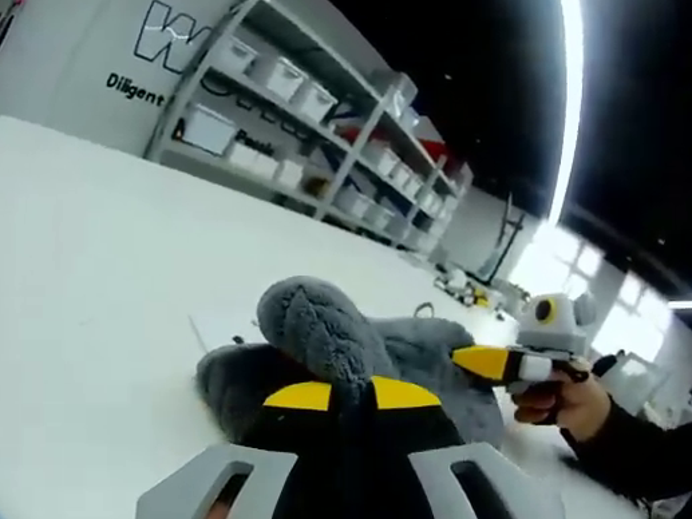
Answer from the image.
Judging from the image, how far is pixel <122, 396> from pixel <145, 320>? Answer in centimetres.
5.5 centimetres.
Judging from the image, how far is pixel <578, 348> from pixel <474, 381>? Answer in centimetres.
10.4 centimetres.
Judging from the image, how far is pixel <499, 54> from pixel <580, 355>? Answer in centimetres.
307.0 centimetres.
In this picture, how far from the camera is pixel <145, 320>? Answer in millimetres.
132 millimetres.
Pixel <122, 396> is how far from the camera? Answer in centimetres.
8.6 centimetres.
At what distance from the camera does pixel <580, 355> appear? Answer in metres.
0.177 metres.
